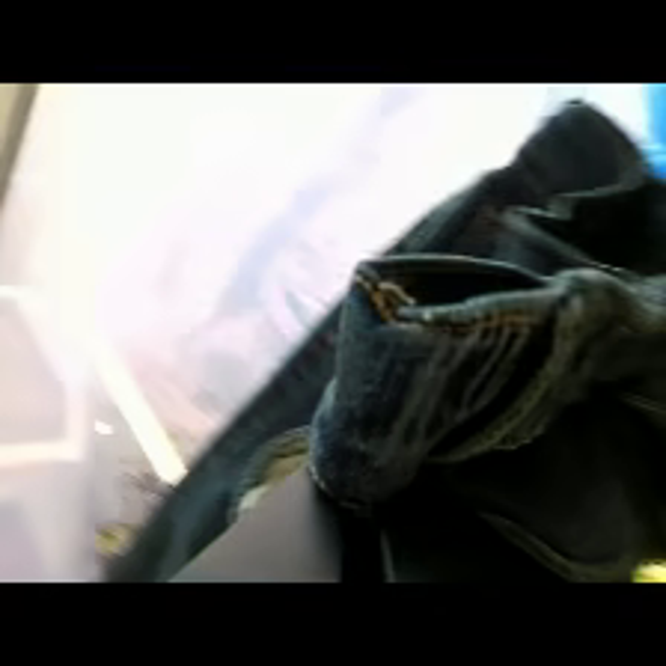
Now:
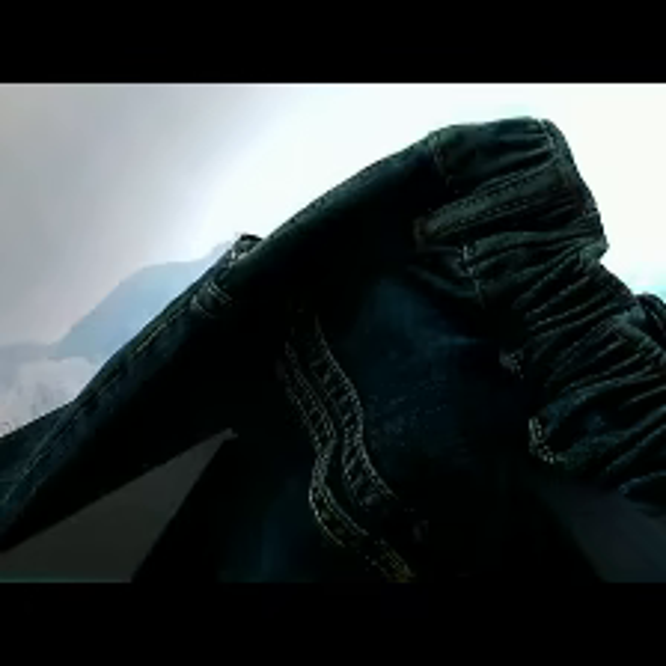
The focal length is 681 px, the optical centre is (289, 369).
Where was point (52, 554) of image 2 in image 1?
on the gripper
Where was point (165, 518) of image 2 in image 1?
on the gripper
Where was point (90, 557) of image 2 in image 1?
on the gripper
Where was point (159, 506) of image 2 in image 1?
on the gripper
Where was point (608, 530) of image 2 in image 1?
on the gripper
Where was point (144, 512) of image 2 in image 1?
on the gripper
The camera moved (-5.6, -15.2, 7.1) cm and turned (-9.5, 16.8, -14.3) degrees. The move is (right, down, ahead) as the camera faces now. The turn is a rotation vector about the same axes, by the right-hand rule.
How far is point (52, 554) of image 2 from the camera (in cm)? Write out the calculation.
Same point in image 1: it moves with the camera, so can't triangulate
Depth ≈ 10.5 cm
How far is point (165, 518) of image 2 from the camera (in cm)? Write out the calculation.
Same point in image 1: it moves with the camera, so can't triangulate
Depth ≈ 12.1 cm
